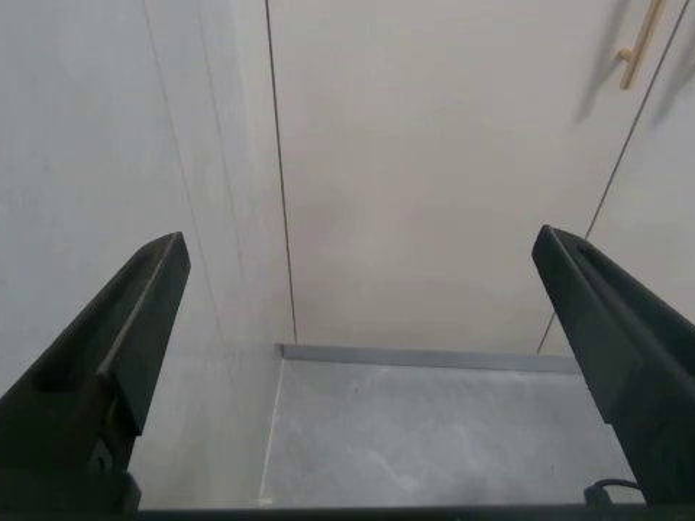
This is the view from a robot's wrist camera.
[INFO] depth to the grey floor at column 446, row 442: 80.1 centimetres.
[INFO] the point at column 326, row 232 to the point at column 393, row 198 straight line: 10.9 centimetres.
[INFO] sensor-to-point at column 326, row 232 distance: 69.1 centimetres.
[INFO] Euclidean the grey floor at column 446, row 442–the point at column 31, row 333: 72.1 centimetres.
